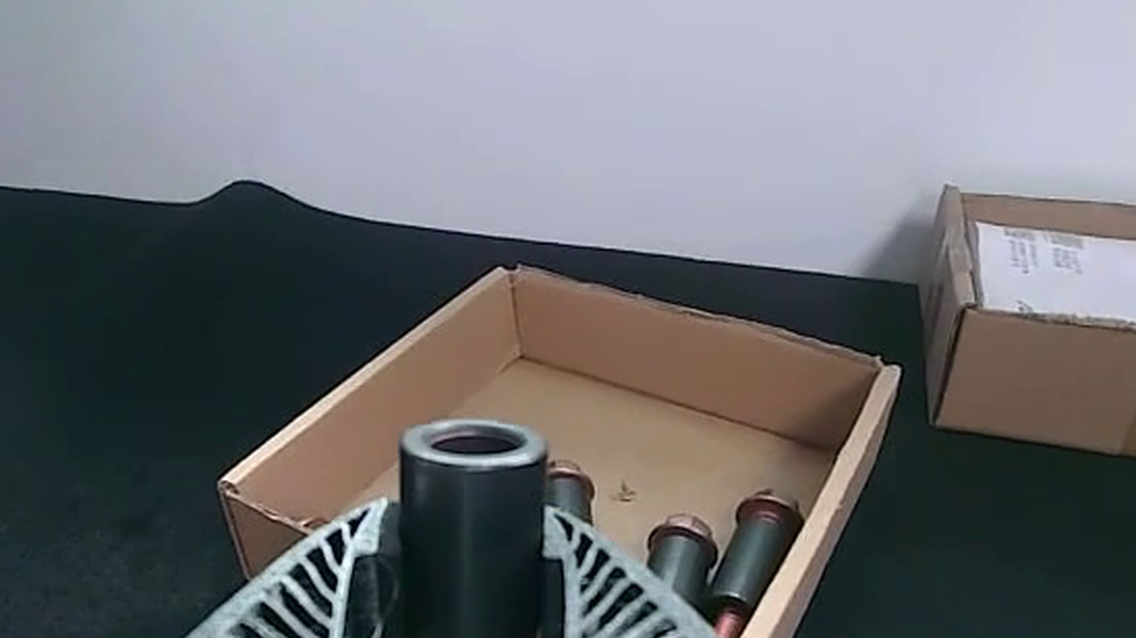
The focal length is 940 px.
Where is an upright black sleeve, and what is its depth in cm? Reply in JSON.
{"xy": [471, 570], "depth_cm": 11.9}
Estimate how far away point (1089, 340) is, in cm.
30.5
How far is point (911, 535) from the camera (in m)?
0.303
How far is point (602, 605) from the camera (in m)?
0.109
